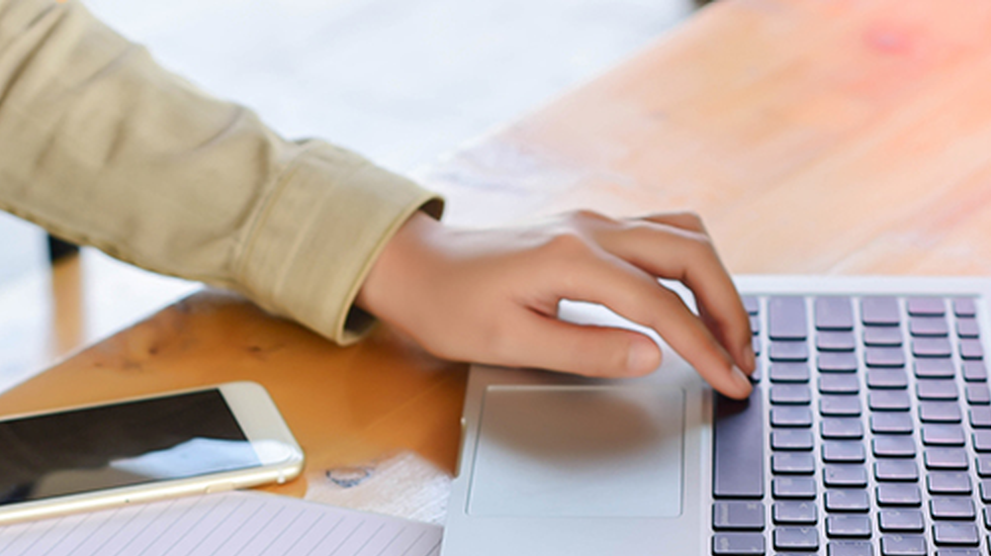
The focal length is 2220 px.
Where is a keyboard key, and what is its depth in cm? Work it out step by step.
Pixel: (736, 450)
Edge pixels: (734, 400), (738, 497)
Span in the image = sqrt((738 - 734)^2 + (497 - 400)^2) = 97 px
Real span ≈ 3.3 cm
Depth = focal length * real span / span in the image = 2220 * 3.3 / 97 = 75.5 cm
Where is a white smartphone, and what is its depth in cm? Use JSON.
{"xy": [80, 458], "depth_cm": 79.0}
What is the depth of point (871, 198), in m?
0.944
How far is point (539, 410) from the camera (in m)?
0.804
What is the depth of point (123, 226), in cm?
89.6
